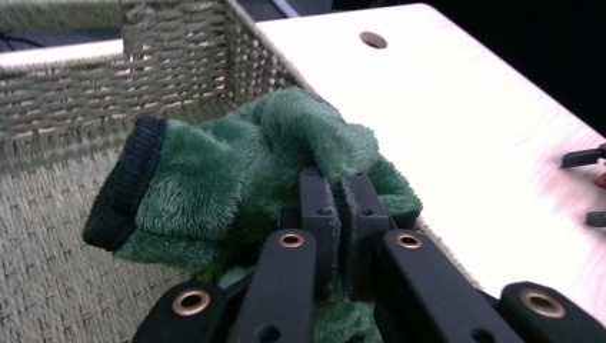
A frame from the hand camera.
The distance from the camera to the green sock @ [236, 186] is 12cm.
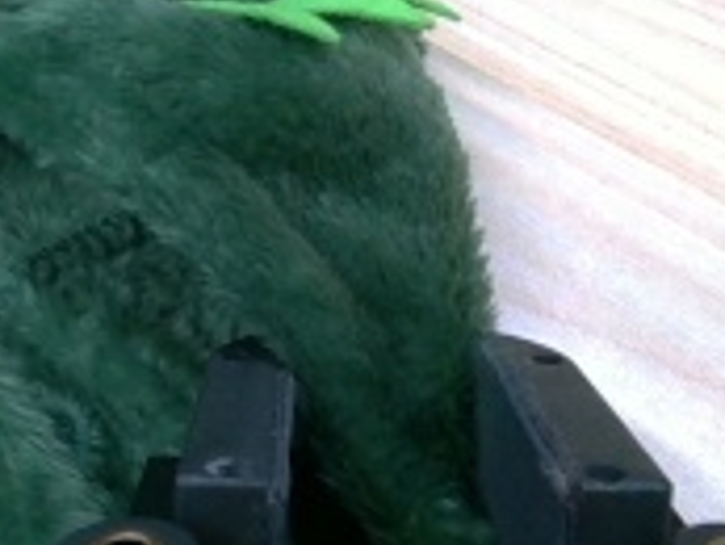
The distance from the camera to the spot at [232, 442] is 7cm.
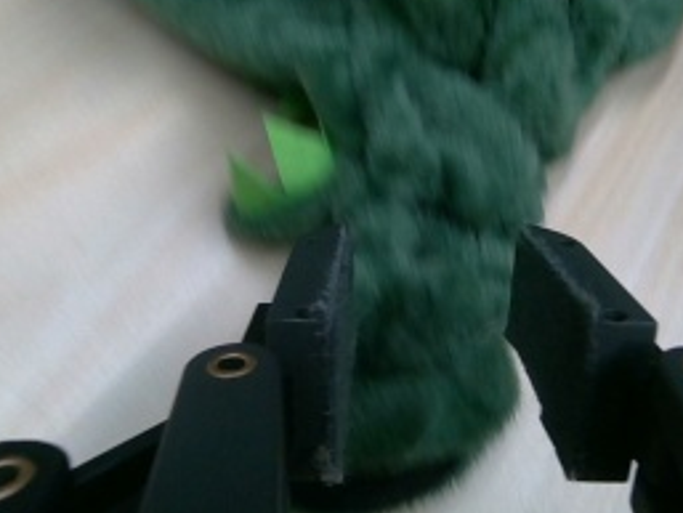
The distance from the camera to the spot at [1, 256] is 16cm.
